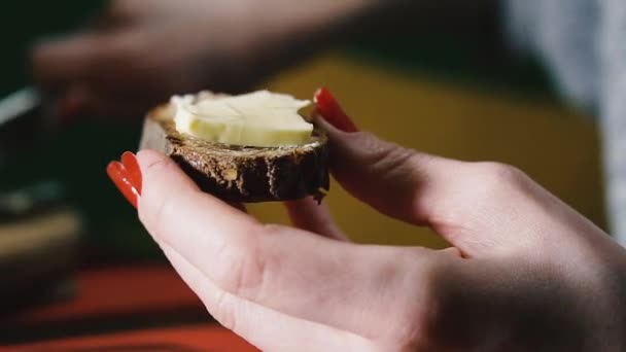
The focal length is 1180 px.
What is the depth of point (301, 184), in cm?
31.3
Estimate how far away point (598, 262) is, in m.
0.296
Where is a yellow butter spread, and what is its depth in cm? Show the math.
Location: (244, 119)
Edges: (174, 115), (312, 125)
Size in the image = sqrt((312 - 174)^2 + (125 - 115)^2) = 138 px
True size: about 3.7 cm
Distance from the camera = focal length * true size / size in the image = 1180 * 3.7 / 138 = 31.6 cm
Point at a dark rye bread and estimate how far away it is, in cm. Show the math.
Location: (241, 164)
Edges: (142, 141), (327, 182)
Size in the image = sqrt((327 - 142)^2 + (182 - 141)^2) = 189 px
True size: about 5.0 cm
Distance from the camera = focal length * true size / size in the image = 1180 * 5.0 / 189 = 31.2 cm
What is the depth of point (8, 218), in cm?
47.1
